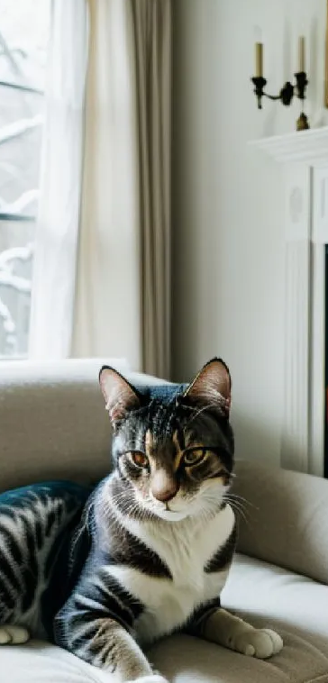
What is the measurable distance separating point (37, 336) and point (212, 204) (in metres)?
0.81

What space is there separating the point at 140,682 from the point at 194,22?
8.21 ft

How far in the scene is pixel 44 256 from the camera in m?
2.96

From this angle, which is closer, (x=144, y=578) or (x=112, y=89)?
(x=144, y=578)

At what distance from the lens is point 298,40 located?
276cm

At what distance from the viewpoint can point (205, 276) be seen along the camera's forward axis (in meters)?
3.20

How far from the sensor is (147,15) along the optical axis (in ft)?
10.4

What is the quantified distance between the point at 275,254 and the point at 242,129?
1.55ft

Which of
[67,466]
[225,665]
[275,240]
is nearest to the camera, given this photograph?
[225,665]

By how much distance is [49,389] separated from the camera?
2.29m

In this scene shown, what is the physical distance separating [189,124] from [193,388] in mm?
1848

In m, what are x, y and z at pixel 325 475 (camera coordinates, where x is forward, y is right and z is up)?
(2.73, 0.51, -0.42)

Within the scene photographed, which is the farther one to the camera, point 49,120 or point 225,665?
point 49,120

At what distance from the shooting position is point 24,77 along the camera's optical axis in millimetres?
3060

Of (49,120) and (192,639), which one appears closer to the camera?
(192,639)

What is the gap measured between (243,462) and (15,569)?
982 mm

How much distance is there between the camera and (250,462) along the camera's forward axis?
2585 millimetres

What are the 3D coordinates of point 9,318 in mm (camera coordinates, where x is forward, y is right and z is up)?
(3047, -543, 81)

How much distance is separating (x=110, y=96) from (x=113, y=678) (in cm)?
215

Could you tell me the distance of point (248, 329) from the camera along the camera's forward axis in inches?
119

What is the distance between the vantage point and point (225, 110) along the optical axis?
309 centimetres

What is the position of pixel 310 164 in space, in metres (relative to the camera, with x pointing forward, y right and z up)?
(2.69, 0.45, 0.55)

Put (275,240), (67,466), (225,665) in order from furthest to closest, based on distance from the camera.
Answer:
(275,240)
(67,466)
(225,665)
